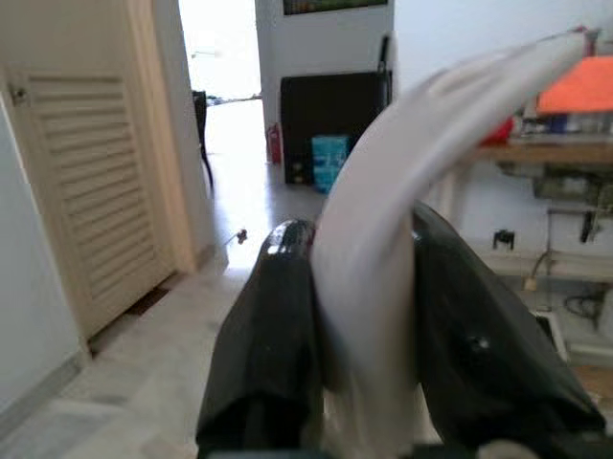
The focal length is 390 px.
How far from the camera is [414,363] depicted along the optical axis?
0.070 m

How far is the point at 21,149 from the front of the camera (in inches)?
41.25

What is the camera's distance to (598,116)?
1.040 m

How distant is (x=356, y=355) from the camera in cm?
6.9

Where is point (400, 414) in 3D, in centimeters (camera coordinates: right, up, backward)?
(1.9, -3.7, -7.6)

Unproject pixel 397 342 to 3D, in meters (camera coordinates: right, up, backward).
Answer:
(0.016, -0.021, -0.068)

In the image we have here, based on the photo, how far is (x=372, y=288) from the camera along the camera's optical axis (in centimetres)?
6.4

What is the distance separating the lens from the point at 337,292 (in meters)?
0.066

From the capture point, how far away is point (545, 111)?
1010 millimetres

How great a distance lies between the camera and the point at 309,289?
2.71 inches

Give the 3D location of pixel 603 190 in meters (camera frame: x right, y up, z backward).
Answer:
(0.867, 0.096, -1.118)

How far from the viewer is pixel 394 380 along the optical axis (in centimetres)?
7.2
